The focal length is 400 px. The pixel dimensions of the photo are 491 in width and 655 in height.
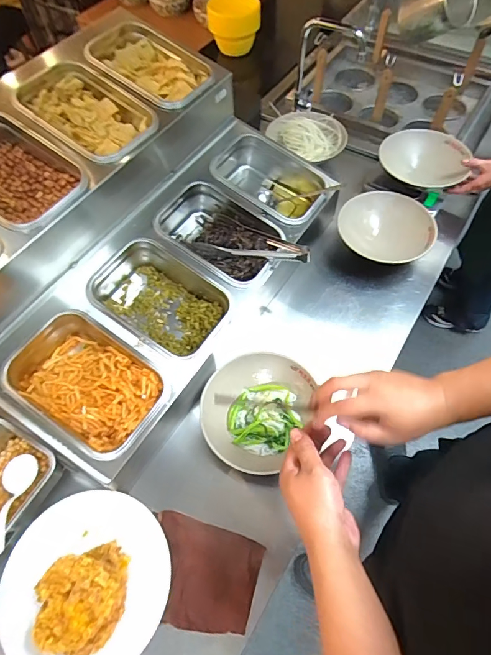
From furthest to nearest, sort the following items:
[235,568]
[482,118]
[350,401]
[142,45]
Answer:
[482,118]
[142,45]
[235,568]
[350,401]

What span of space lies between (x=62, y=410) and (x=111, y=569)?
0.25 meters

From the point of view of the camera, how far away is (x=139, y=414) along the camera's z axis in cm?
64.0

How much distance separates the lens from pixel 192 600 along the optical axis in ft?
1.94

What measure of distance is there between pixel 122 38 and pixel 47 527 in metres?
0.94

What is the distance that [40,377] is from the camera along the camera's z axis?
0.68 m

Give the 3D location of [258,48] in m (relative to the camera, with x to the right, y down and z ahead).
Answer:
(0.050, -1.085, 1.559)

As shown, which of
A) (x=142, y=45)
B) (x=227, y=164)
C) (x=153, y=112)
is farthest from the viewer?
(x=227, y=164)

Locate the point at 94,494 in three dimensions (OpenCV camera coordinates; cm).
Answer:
(-23.9, 26.5, 63.4)

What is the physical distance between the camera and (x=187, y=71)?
2.778 feet

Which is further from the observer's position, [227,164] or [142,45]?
[227,164]

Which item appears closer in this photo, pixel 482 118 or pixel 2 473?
pixel 2 473

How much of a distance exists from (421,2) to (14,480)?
1.67m

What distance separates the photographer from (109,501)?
2.076ft

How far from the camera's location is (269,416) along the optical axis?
69.7 cm

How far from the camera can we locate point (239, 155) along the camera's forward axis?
969mm

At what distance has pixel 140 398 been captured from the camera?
0.66m

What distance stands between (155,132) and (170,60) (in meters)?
0.23

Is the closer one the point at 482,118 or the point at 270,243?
the point at 270,243

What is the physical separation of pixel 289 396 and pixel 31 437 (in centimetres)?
42.3

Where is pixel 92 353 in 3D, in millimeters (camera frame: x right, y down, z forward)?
(-276, 46, 721)

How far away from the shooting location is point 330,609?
0.37 meters

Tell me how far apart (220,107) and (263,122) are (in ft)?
1.36
